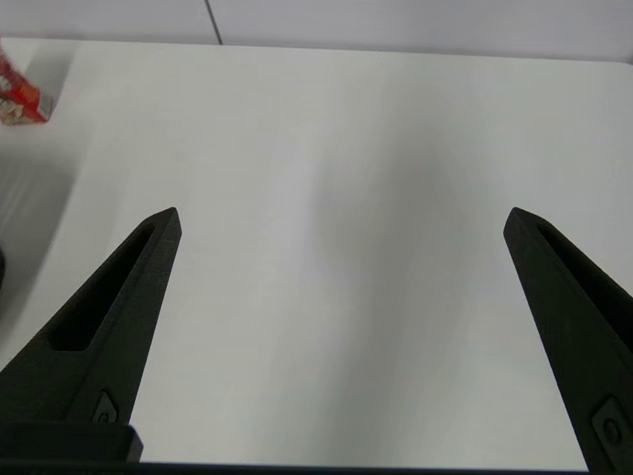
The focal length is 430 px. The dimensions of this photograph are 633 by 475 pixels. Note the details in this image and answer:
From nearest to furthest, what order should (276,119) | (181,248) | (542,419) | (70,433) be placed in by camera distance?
(70,433), (542,419), (181,248), (276,119)

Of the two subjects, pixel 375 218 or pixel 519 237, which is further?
pixel 375 218

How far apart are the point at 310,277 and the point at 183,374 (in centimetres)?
12.2

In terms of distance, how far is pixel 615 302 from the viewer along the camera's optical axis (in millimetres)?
93

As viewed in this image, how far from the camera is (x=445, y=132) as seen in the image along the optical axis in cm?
40.2

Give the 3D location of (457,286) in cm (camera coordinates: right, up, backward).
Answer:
(10.9, -3.8, -33.5)

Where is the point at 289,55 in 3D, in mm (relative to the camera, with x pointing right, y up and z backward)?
(-30, 194, -453)

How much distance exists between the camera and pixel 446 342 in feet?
1.04

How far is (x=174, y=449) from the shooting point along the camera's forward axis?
0.29 metres

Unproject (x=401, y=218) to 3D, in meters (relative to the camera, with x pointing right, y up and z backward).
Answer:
(0.072, 0.016, -0.364)

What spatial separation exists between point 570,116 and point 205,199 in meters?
0.35

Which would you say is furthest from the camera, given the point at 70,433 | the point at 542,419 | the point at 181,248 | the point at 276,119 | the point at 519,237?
the point at 276,119

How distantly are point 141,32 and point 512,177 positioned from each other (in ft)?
1.33

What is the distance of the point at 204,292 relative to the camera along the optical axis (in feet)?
1.13

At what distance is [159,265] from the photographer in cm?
11.0

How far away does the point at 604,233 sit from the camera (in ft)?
1.15

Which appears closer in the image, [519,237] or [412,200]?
[519,237]

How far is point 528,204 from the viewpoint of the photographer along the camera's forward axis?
0.36 metres

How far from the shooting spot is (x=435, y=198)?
371 millimetres

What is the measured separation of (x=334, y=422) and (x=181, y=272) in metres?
0.17

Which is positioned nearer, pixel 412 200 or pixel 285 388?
pixel 285 388

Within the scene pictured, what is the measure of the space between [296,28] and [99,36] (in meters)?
0.22

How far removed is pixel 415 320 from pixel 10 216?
1.235 feet
